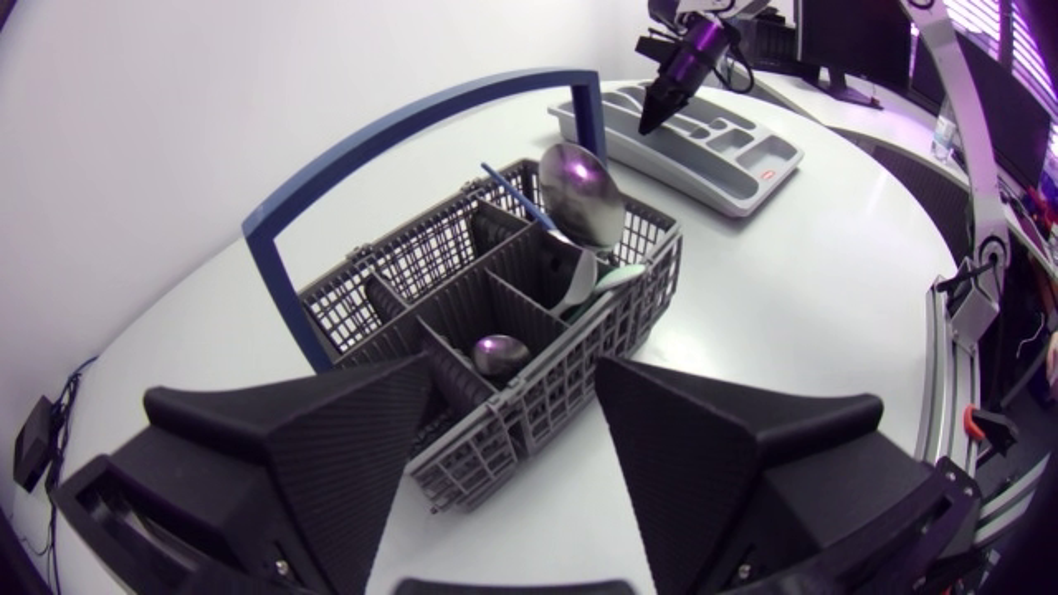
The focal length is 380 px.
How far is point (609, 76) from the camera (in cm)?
101.5
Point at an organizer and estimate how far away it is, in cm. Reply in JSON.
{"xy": [460, 280], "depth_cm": 21.9}
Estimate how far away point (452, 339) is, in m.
0.232
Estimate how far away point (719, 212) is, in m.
0.415
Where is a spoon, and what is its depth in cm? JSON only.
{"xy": [501, 356], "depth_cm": 16.7}
